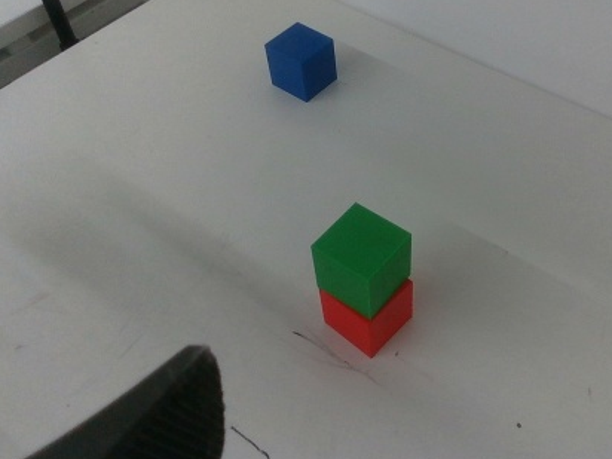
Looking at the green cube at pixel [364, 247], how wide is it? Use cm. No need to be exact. About 7 cm.
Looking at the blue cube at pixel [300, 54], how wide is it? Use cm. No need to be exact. About 8 cm.
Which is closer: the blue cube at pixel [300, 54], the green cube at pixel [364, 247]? The green cube.
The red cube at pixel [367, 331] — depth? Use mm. About 486 mm.
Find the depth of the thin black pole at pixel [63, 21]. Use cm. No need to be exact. About 80 cm.
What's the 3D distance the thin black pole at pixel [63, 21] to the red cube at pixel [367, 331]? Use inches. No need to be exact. About 23 in.
